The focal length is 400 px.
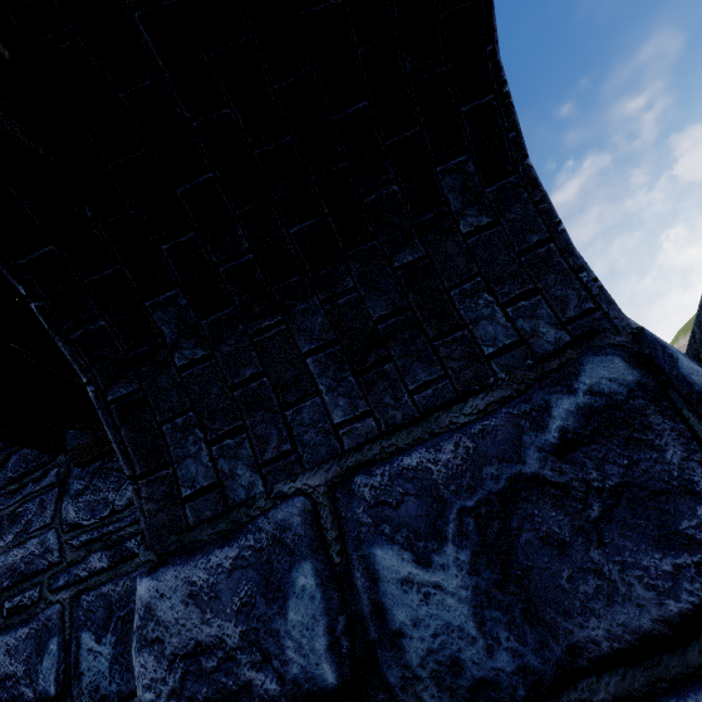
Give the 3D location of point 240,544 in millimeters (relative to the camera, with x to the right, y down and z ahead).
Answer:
(-419, 729, 1519)

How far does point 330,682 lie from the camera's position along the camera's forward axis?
1.30 m

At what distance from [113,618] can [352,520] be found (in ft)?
8.90

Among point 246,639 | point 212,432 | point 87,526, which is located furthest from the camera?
point 87,526

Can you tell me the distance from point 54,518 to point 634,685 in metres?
4.05

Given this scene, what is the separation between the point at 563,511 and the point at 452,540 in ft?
1.25

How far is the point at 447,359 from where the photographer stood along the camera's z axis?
167 centimetres

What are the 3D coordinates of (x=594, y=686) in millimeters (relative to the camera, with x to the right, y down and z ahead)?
(698, 962, 1204)

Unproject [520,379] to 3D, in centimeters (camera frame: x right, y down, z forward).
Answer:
(66, 11, 160)

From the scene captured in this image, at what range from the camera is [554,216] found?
1767mm

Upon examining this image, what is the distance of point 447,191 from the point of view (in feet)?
5.70

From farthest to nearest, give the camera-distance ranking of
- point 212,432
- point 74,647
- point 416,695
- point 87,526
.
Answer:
1. point 87,526
2. point 74,647
3. point 212,432
4. point 416,695

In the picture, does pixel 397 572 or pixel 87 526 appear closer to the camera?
pixel 397 572

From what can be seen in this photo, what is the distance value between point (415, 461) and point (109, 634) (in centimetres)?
299

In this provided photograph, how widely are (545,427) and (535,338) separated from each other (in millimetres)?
362

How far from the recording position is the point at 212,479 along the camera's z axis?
1624mm

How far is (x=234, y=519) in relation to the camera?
1561 mm

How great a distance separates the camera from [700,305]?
275cm

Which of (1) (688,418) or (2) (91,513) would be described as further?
(2) (91,513)

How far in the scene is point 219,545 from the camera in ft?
5.02

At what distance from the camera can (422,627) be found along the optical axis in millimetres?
1325

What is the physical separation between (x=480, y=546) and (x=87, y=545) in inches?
131
